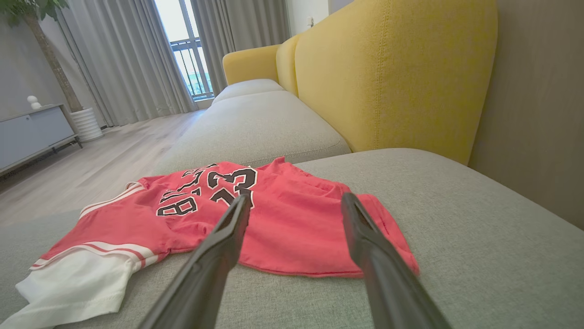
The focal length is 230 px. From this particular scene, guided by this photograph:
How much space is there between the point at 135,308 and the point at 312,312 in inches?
5.89

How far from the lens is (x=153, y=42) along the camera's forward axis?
2.956 meters

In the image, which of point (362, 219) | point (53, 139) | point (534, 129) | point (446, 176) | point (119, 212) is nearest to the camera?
point (362, 219)

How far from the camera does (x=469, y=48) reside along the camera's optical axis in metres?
0.458

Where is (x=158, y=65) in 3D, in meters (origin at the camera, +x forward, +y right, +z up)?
(3.075, -1.870, 1.639)

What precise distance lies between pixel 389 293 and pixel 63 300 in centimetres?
26.2

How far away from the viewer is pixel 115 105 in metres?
3.197

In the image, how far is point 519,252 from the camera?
195 mm

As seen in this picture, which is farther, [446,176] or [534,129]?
[534,129]

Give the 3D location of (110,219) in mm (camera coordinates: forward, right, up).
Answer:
(278, -229, -47)

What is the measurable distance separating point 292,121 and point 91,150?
258.5 centimetres

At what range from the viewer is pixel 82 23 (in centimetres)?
270.8

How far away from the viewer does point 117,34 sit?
2839 mm

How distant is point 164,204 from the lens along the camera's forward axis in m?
0.309

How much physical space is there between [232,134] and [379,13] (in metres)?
0.465

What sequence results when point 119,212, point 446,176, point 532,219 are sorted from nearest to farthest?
point 532,219 → point 119,212 → point 446,176

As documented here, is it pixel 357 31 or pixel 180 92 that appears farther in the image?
pixel 180 92

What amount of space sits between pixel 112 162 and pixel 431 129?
2.207 m

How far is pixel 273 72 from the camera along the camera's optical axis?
248.7cm

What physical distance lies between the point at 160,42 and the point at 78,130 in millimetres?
1552

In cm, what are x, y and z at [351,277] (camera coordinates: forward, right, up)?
(19.1, 5.0, -8.1)

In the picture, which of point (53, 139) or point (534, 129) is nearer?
point (534, 129)

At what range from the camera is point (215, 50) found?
10.158 ft
